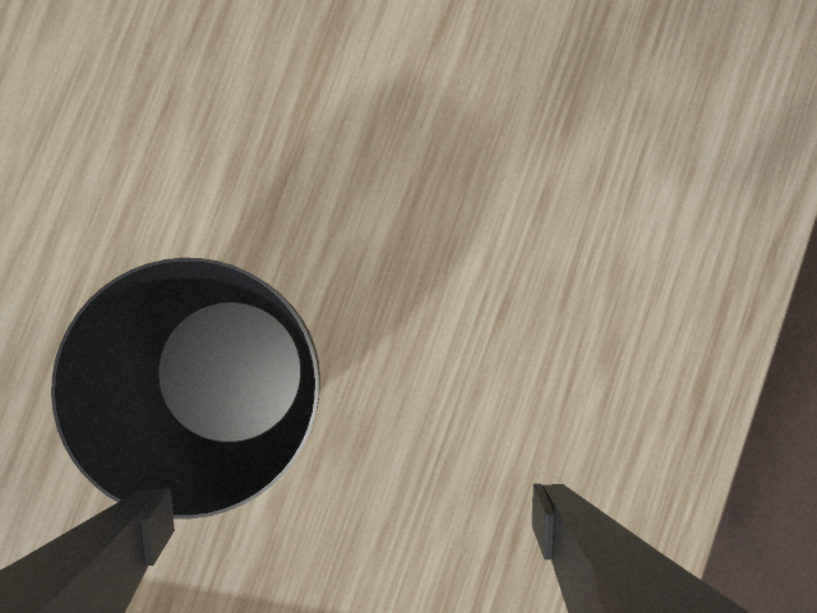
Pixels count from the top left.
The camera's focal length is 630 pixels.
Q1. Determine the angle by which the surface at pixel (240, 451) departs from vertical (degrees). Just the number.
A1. 17

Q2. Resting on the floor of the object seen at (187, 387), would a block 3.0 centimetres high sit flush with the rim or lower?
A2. Yes

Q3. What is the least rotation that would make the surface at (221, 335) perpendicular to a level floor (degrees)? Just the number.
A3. 90

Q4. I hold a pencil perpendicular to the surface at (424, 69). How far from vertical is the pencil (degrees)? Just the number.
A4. 0

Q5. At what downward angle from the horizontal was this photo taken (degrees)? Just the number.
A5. 85

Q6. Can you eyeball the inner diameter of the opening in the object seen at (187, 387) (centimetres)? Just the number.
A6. 7.7

